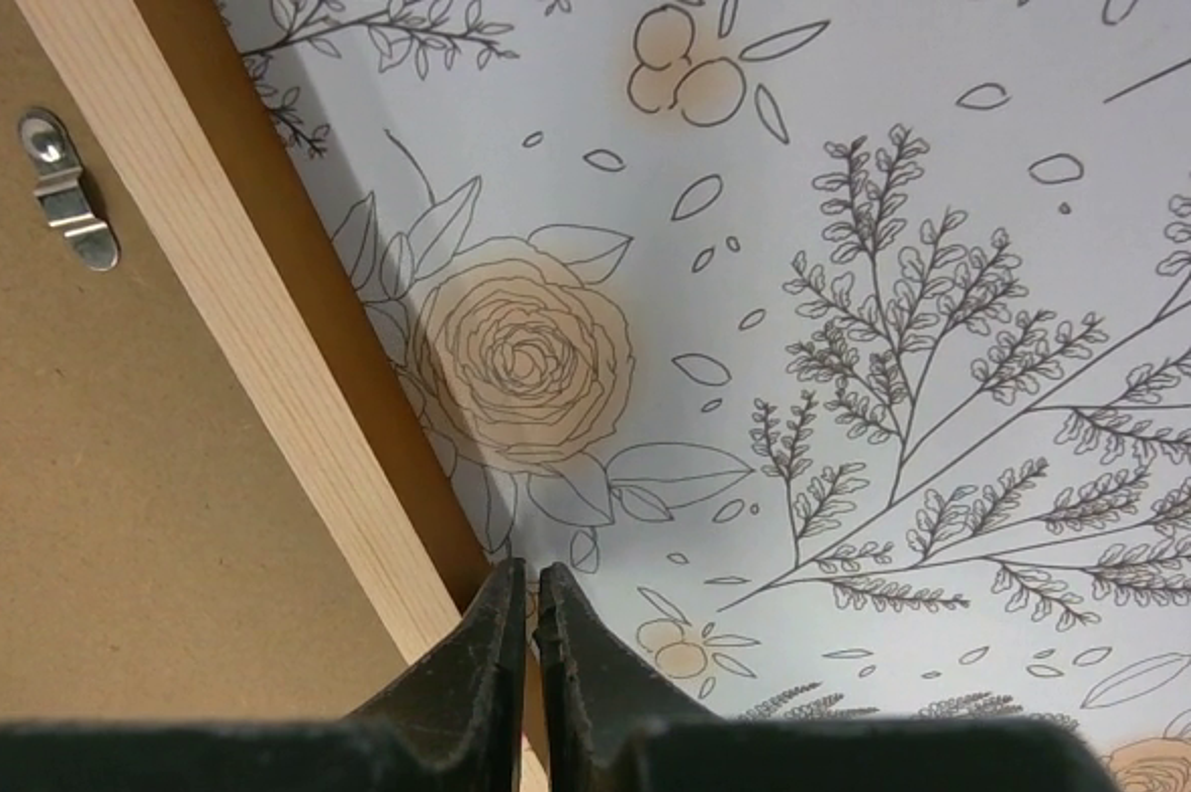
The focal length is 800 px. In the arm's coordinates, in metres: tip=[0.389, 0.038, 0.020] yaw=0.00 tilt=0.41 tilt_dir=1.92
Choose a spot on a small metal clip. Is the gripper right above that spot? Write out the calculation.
Small metal clip: pixel (43, 136)
Going straight down, the gripper lands at: (535, 557)
Offset right in the picture ≈ -0.075 m
Offset up in the picture ≈ 0.077 m
Picture right, in the arm's axes = (cos(yaw), sin(yaw)) = (cos(0.00), sin(0.00)) = (1.000, 0.000)
Picture up, in the arm's axes = (-sin(yaw), cos(yaw)) = (0.000, 1.000)
Move = offset right · picture right + offset up · picture up = -0.075 · (1.000, 0.000) + 0.077 · (0.000, 1.000) = (-0.075, 0.077) m
Target = tip + move = (0.389, 0.038) + (-0.075, 0.077) = (0.314, 0.115) m
Length of the move = √((-0.075)² + 0.077²) = 0.107 m
Lined up (within 0.02 m)? 0.107 ≥ 0.02, so no
